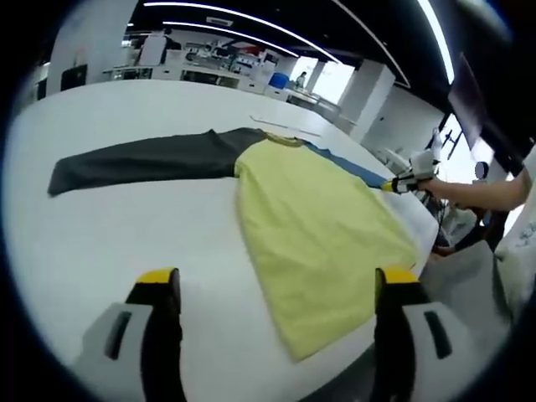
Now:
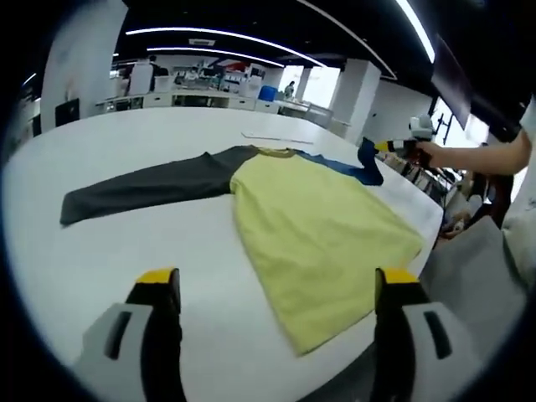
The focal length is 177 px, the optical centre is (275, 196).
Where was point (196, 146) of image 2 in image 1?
[202, 123]
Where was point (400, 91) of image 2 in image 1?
[412, 101]
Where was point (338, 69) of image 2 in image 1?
[353, 68]
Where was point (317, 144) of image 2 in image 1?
[324, 138]
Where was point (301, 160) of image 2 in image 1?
[309, 152]
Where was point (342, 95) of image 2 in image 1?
[352, 93]
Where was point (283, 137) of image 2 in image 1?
[291, 126]
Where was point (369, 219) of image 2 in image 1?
[371, 223]
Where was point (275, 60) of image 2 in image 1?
[290, 49]
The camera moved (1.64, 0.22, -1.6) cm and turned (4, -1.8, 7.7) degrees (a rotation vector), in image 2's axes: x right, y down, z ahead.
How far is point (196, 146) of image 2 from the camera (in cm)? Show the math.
Same point in image 1: (202, 123)
Lens distortion: too large to triangulate
Estimated depth ≈ 40.5 cm
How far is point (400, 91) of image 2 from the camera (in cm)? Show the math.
Same point in image 1: (412, 101)
Lens distortion: too large to triangulate
Estimated depth ≈ 346.5 cm
